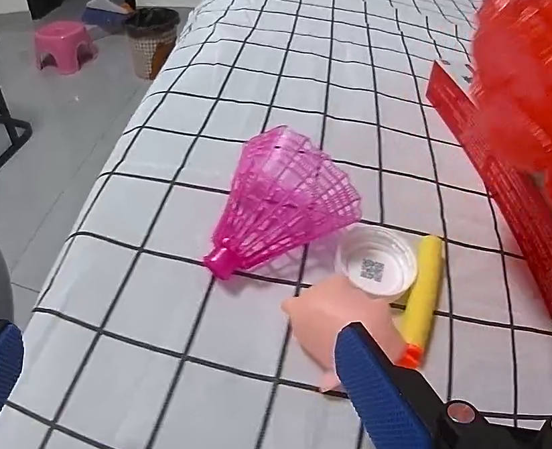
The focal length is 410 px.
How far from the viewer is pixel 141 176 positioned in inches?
8.86

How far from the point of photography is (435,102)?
0.992 ft

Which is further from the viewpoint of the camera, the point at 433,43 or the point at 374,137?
the point at 433,43

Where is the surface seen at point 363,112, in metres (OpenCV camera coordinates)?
(0.065, -0.079, 0.287)

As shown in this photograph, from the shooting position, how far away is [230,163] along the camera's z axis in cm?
23.8

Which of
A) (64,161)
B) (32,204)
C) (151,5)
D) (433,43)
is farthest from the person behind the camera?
(151,5)

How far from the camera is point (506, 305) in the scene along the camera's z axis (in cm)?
19.0

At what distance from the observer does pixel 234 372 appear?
0.158 m

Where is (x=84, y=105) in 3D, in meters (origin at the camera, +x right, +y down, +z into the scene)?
(-0.782, -0.503, 1.535)

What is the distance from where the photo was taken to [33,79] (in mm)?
1662

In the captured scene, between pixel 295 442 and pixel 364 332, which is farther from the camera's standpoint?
pixel 295 442

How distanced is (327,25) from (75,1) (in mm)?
2877

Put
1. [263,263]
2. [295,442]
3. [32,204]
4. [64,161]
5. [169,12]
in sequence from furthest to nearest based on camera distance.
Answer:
[169,12]
[64,161]
[32,204]
[263,263]
[295,442]

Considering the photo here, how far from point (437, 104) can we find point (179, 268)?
0.236 metres

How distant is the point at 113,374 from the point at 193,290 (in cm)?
5.2

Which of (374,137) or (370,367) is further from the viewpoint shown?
(374,137)

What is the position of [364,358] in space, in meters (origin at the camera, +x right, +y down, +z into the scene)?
(0.024, 0.034, 0.101)

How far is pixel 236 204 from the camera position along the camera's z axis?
18.6 centimetres

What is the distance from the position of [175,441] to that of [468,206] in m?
0.204

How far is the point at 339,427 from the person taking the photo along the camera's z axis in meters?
0.147

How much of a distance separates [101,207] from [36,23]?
9.141 ft

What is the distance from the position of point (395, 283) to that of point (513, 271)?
0.081 m

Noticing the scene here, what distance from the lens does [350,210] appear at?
0.608 feet
